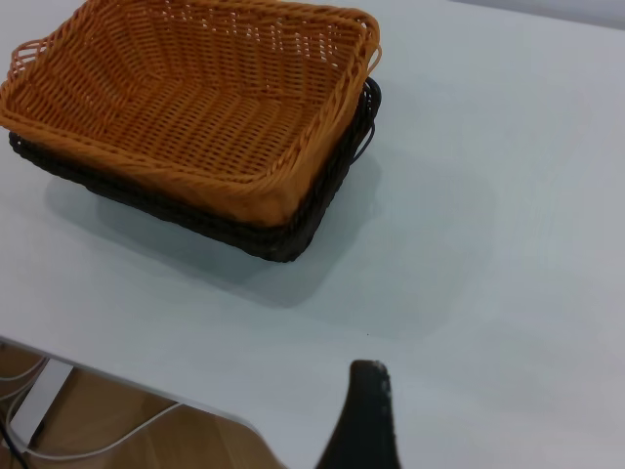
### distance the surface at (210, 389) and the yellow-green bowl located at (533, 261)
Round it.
I can't see the yellow-green bowl here.

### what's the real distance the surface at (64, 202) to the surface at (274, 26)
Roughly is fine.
Around 260 mm.

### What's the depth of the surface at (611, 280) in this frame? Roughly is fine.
Around 504 mm.

